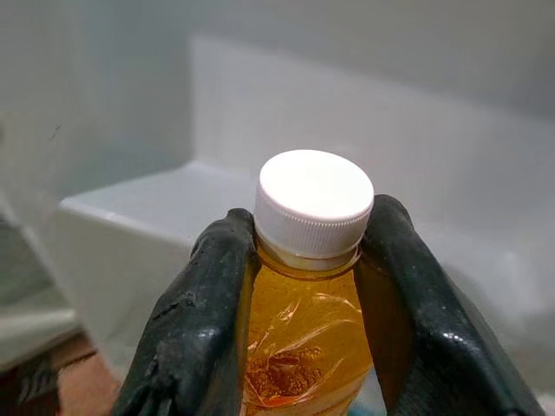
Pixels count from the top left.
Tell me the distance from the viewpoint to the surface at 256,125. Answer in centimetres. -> About 21.4 centimeters
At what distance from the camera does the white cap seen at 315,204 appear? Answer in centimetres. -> About 7.5 centimeters
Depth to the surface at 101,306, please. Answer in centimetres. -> About 33.5 centimeters
